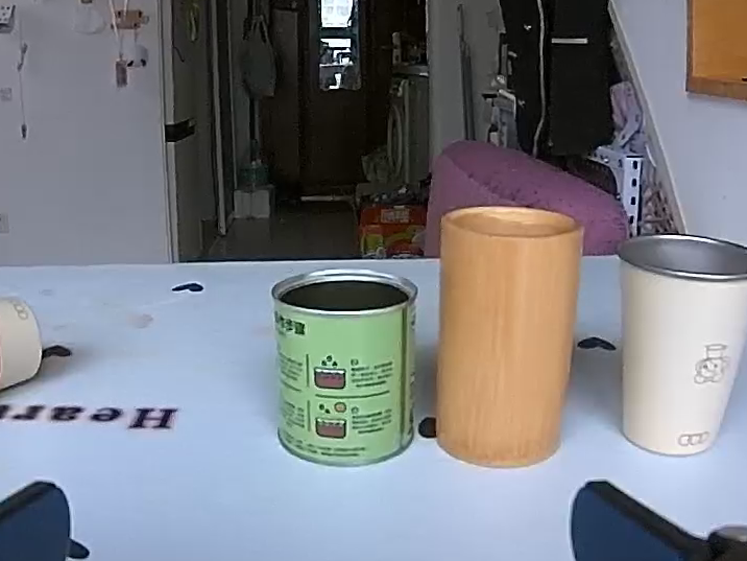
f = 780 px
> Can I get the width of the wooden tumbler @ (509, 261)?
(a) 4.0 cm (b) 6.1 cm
b
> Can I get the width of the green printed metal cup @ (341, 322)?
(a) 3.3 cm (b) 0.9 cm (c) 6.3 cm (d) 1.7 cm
c
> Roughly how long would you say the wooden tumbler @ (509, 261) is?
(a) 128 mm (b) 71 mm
a
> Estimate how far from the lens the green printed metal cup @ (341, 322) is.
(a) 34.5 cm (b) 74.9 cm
a
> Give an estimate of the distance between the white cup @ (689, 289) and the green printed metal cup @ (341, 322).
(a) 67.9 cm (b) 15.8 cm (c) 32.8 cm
b
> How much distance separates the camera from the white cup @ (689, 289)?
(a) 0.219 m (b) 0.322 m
b
